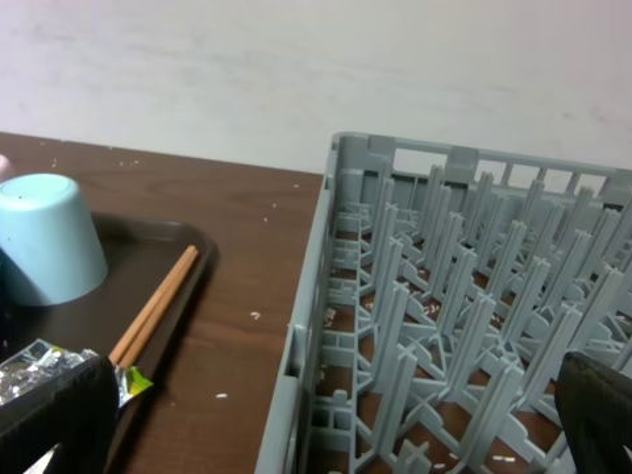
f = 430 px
How far away does the surface at (420, 352) sit from the point where this was shot? Report lengths in centimetres. Answer in a sentence.
Answer:
The distance from the camera to the surface at (420, 352) is 31.0 cm.
Guess how far the surface at (432, 87) is from the lens. Report lengths in centimetres. Answer in a sentence.
Answer:
The surface at (432, 87) sits 53.4 cm from the camera.
What depth does the camera see the surface at (15, 279) at? Report lengths in centimetres. Answer in a sentence.
Answer:
In camera coordinates, the surface at (15, 279) has a depth of 32.9 cm.
